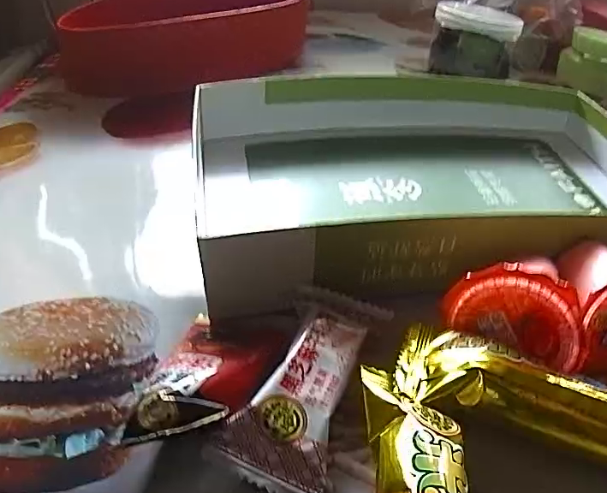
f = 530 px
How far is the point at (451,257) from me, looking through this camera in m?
0.191
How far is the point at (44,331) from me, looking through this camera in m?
0.188
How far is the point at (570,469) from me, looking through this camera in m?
0.140
